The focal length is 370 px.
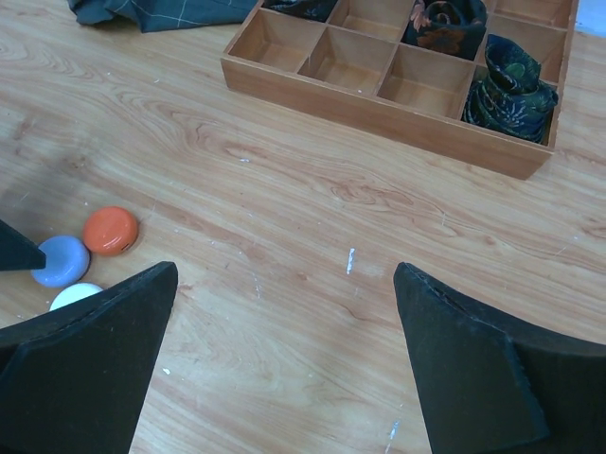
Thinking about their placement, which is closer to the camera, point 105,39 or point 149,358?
point 149,358

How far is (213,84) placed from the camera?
442mm

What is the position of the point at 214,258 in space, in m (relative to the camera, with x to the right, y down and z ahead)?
(-0.081, 0.032, 0.350)

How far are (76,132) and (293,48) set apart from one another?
0.27m

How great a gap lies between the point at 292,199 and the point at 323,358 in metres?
0.16

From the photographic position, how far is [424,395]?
0.12 m

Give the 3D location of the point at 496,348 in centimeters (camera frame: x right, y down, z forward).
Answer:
(4.0, 2.5, 7.4)

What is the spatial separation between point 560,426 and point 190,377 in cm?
29.5

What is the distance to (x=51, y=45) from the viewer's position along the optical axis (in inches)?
18.79

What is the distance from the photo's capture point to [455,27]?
0.36m

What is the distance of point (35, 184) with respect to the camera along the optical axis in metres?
0.39

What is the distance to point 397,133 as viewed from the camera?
0.39 metres

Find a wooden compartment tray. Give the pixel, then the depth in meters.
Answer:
[379, 104], 0.364 meters

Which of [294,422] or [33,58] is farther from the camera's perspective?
[33,58]

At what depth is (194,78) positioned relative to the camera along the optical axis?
44.7 centimetres

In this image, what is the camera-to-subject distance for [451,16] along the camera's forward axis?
39.7 centimetres

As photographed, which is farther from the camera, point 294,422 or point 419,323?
point 294,422

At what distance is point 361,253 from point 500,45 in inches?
8.96

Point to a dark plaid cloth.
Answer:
(151,9)
